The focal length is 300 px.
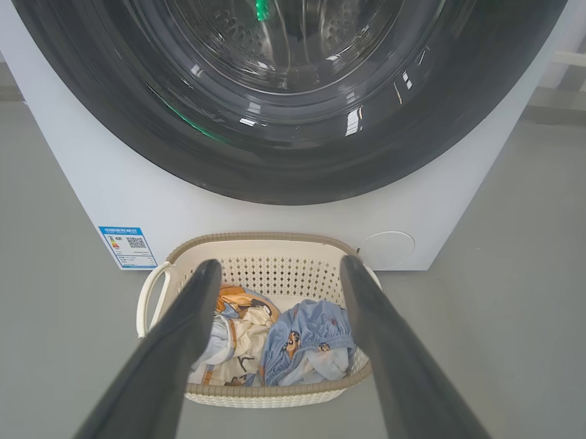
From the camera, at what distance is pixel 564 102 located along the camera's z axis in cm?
120.0

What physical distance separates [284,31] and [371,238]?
33.2cm

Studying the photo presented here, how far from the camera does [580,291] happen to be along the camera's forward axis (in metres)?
0.594

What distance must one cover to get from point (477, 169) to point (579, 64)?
4.107 ft

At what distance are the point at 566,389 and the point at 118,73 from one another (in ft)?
2.420

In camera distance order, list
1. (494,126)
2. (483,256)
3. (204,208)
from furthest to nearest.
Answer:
(483,256)
(204,208)
(494,126)

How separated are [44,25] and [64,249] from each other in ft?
1.574

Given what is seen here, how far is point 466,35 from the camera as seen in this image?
0.269 metres

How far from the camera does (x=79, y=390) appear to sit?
418mm

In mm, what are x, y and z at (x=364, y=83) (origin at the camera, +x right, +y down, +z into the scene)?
(80, -154, 338)

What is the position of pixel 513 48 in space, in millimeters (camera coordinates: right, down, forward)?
(201, -156, 267)

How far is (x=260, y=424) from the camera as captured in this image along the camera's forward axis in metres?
0.409

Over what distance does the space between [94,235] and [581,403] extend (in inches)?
35.42

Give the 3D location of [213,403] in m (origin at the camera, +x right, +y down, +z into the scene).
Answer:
(-0.102, 0.239, 0.391)

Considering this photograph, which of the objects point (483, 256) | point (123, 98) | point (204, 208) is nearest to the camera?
point (123, 98)

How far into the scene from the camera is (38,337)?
464 millimetres

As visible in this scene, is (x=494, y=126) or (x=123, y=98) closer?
(x=123, y=98)

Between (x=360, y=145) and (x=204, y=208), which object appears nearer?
(x=360, y=145)

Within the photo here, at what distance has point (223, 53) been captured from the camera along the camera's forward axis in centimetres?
33.8

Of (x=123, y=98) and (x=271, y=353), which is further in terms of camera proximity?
(x=271, y=353)

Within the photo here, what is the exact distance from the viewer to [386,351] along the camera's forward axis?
0.250 ft

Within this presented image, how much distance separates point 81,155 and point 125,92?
0.438 feet

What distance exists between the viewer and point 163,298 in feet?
1.302
